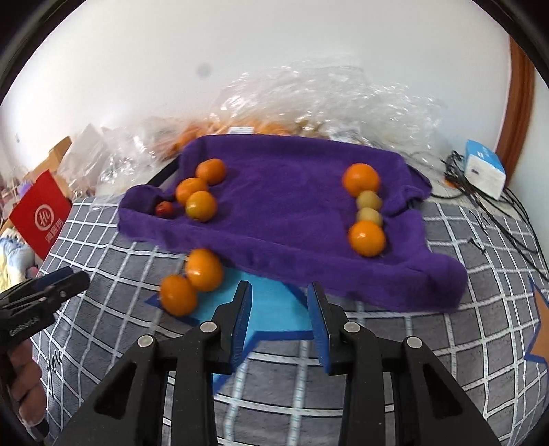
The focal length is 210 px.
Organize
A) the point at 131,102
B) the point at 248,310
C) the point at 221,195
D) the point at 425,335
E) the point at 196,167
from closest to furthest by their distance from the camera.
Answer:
the point at 248,310, the point at 425,335, the point at 221,195, the point at 196,167, the point at 131,102

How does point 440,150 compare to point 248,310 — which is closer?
point 248,310

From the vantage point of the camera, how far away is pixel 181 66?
1.105ft

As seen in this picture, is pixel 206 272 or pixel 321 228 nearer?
pixel 206 272

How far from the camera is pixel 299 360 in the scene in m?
0.131

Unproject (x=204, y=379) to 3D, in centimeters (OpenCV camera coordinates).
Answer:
(-2.3, 4.5, 5.1)

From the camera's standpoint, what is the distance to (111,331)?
0.463 ft

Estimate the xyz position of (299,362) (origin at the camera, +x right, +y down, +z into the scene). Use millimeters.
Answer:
(15, 91, 130)

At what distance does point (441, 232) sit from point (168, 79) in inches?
24.20

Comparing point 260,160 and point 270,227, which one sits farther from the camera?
point 260,160

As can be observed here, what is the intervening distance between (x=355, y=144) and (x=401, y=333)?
249 millimetres

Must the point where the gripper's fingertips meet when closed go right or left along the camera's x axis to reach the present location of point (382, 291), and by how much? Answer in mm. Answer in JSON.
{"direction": "right", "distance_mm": 78}

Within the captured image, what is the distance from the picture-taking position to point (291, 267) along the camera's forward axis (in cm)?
16.1

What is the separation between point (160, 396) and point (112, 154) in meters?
0.443

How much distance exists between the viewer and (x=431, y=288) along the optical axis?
0.130 m

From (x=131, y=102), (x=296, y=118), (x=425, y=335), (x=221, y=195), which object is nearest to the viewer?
(x=425, y=335)

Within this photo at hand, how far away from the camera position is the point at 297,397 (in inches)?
4.39

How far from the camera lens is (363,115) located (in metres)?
0.301

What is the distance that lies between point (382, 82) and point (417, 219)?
1.081ft

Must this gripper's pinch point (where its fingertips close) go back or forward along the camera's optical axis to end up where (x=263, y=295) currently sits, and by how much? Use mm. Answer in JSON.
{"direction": "forward", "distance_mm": 40}

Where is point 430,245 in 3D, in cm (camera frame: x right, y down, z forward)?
(16.2, 1.3, 18.4)

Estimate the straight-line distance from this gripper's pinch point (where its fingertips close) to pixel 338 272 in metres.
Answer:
0.047

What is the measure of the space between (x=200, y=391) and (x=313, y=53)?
47.6cm

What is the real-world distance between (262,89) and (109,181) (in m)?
0.339

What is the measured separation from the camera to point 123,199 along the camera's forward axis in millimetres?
215

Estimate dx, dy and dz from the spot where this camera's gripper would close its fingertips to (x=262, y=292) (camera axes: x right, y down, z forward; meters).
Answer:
(-0.015, 0.012, 0.042)

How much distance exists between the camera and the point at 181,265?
0.633 ft
